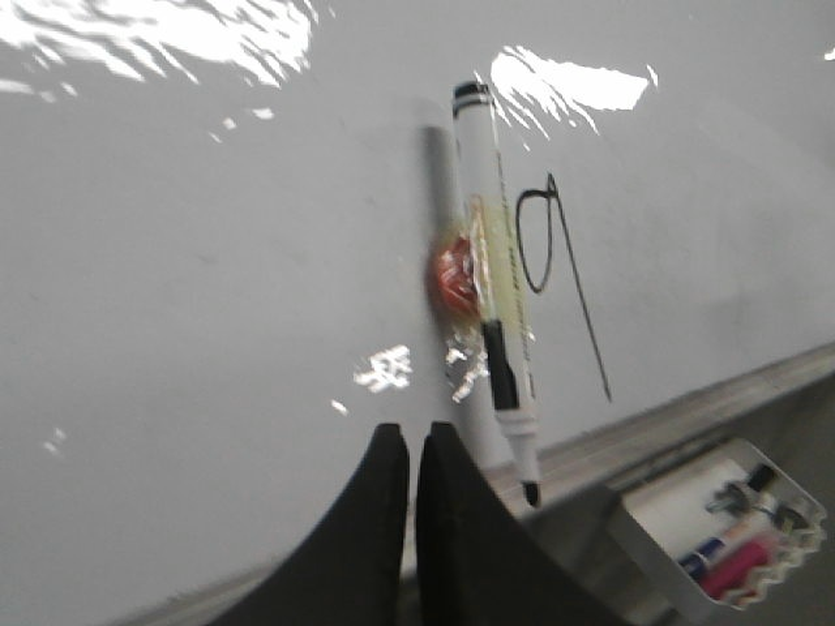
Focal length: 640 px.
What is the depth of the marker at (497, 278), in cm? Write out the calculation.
Actual size ≈ 15.2 cm
Edge pixels: (469, 82), (529, 503)
Size in the image = √((529 − 469)² + (503 − 82)²) = 425 px
Depth = focal length × actual size / size in the image = 640 × 15.2 / 425 = 22.9 cm
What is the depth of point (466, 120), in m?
0.219
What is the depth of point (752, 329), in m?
0.375
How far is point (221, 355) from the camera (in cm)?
17.8
